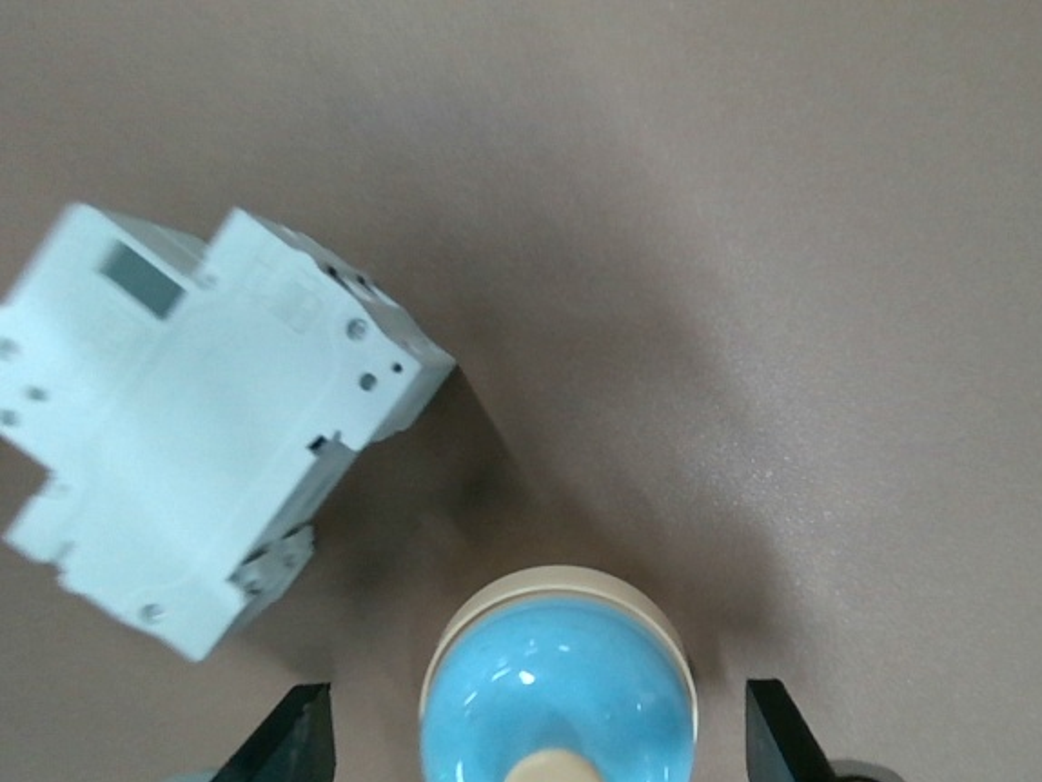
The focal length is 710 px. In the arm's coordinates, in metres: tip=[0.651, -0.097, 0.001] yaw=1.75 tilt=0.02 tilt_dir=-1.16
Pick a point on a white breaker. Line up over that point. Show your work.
White breaker: at (195, 389)
Going straight down, the gripper lands at: (538, 693)
Offset right in the picture ~ -0.058 m
Offset up in the picture ~ 0.073 m
Picture right, in the arm's axes = (cos(yaw), sin(yaw)) = (cos(1.75), sin(1.75)) = (-0.178, 0.984)
Picture up, in the arm's axes = (-sin(yaw), cos(yaw)) = (-0.984, -0.178)
Move = offset right * picture right + offset up * picture up = -0.058 * (-0.178, 0.984) + 0.073 * (-0.984, -0.178) = (-0.062, -0.070) m
New position = tip + move = (0.651, -0.097) + (-0.062, -0.070) = (0.589, -0.167) m
Distance to move = sqrt((-0.062)**2 + (-0.070)**2) = 0.094 m
Lined up before the move (within 0.02 m)? 0.094 >= 0.02, so no
